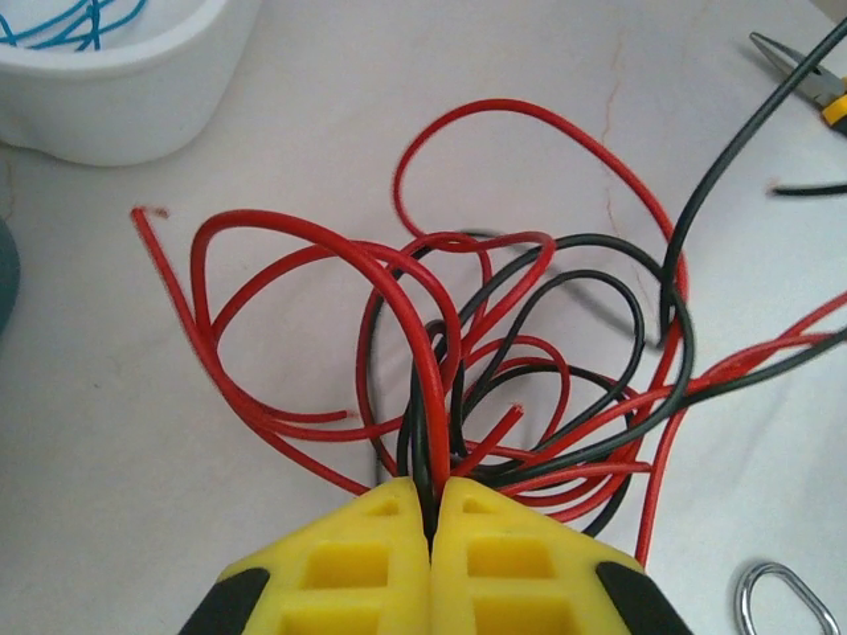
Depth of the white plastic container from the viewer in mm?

157

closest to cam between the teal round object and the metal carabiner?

teal round object

